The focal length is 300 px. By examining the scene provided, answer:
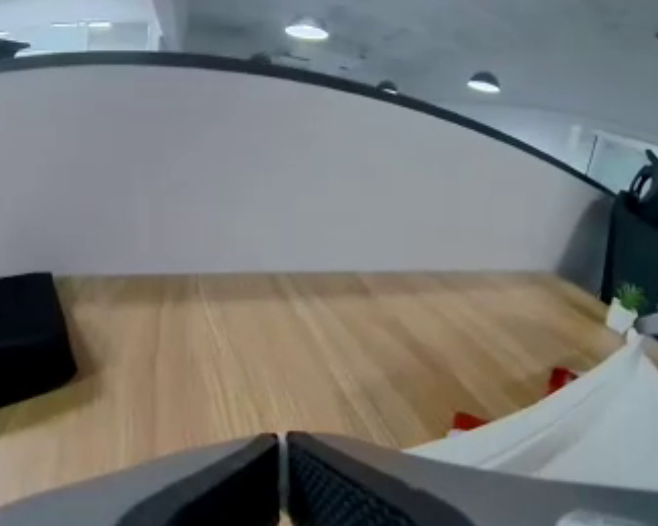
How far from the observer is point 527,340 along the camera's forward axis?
0.370 metres

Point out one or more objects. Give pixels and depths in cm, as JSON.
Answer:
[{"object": "curved partition", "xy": [221, 179], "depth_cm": 31.3}]

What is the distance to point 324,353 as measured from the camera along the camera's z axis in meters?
0.268

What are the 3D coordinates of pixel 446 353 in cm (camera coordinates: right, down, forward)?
(12.5, 9.3, 31.0)

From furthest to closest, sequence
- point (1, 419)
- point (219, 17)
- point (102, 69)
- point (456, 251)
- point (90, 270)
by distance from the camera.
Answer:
1. point (219, 17)
2. point (456, 251)
3. point (90, 270)
4. point (102, 69)
5. point (1, 419)

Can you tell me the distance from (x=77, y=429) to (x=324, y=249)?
0.337 metres

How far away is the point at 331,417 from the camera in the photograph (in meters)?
0.203

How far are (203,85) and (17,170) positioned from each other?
0.212 meters

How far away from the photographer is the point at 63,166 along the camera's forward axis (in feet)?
0.762

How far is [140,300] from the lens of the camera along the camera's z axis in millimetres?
273

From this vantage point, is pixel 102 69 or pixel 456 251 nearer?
pixel 102 69

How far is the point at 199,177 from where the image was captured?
301 mm

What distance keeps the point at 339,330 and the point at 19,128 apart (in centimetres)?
38.6

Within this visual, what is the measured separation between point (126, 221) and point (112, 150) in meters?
0.077

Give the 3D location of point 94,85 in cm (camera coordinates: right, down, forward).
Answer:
(-21.4, -17.6, 21.8)

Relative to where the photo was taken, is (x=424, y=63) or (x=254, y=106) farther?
(x=424, y=63)

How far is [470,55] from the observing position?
16.346ft

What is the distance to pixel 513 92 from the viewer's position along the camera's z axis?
4797mm
